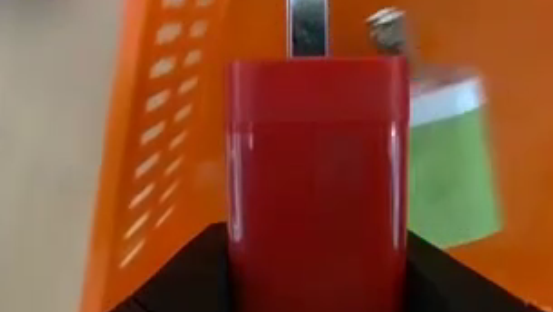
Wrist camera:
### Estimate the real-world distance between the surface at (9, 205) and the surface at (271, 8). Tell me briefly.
Straight line: 92 mm.

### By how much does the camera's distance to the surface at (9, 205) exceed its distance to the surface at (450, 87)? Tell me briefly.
By about 34 mm.

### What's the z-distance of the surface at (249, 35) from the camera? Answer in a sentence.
Its depth is about 155 mm.

